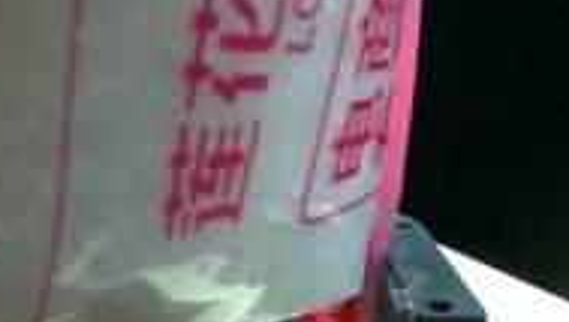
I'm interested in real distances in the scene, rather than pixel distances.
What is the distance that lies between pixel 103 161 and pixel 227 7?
0.054 feet

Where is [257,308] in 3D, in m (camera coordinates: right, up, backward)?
(-0.003, -0.017, -0.074)

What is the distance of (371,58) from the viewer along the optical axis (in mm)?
69

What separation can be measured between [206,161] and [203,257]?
11 millimetres

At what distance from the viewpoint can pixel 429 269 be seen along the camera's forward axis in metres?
0.09

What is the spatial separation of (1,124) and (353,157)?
0.04 meters

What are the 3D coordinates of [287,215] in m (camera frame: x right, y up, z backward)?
(0.000, -0.006, -0.071)

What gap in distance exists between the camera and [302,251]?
75mm

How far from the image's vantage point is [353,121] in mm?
71

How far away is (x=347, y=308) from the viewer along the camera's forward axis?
0.293ft

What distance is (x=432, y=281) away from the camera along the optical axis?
0.267ft

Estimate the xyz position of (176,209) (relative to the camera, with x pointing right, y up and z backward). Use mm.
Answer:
(-10, -5, -61)

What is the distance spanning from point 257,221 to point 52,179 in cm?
2.3

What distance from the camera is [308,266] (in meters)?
0.08

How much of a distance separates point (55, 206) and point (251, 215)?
0.068 feet

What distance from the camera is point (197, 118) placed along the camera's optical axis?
58 millimetres

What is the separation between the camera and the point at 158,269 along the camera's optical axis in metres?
0.06
